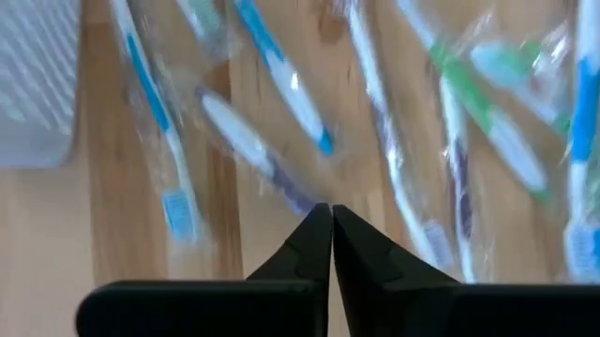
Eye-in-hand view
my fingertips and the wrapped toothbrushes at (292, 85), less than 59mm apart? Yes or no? No.
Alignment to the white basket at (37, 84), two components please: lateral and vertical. Left 140mm, up 45mm.
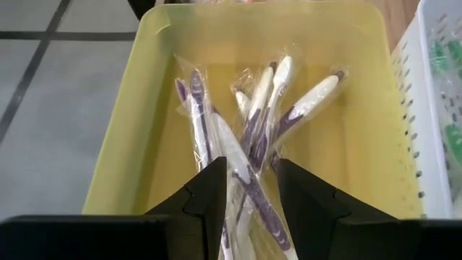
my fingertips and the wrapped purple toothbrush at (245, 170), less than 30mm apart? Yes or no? No.
